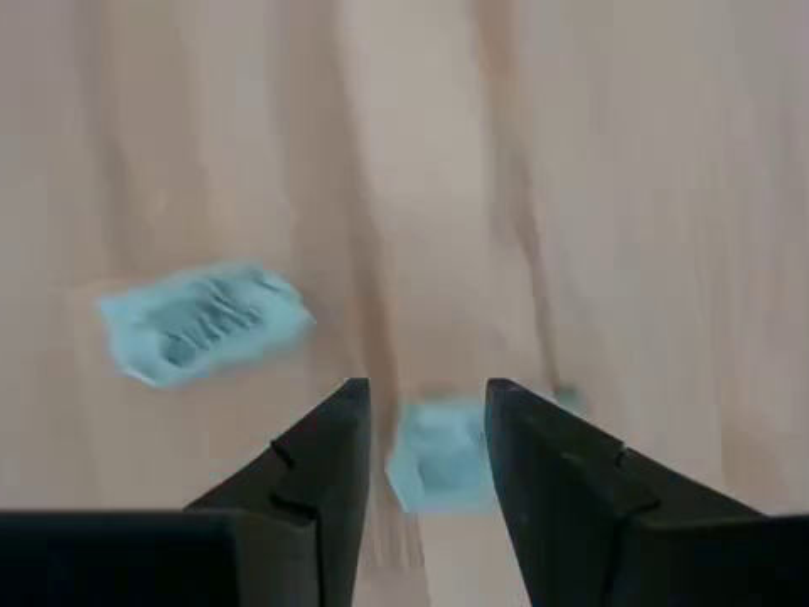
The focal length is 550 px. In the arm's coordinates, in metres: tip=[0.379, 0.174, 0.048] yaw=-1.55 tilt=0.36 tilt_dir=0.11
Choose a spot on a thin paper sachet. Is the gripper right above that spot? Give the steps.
Thin paper sachet: at (442, 456)
Going straight down, the gripper lands at: (415, 370)
Offset right in the picture ≈ 0.007 m
Offset up in the picture ≈ -0.025 m
Picture right, in the arm's axes = (cos(yaw), sin(yaw)) = (cos(-1.55), sin(-1.55)) = (0.021, -1.000)
Picture up, in the arm's axes = (-sin(yaw), cos(yaw)) = (1.000, 0.021)
Move = offset right × picture right + offset up × picture up = 0.007 × (0.021, -1.000) + (-0.025) × (1.000, 0.021) = (-0.025, -0.008) m
New position = tip + move = (0.379, 0.174) + (-0.025, -0.008) = (0.354, 0.166) m
Distance to move = √((-0.025)² + (-0.008)²) = 0.026 m
Lined up (within 0.02 m)? 0.026 ≥ 0.02, so no
